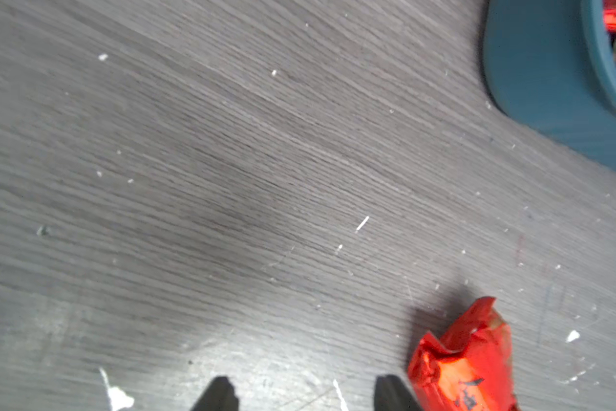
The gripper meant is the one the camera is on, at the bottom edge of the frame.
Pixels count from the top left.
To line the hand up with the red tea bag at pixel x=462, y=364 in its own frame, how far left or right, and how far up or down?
3.2 in to the right, 1.8 in down

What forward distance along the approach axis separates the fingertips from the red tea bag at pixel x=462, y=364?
1.9 in

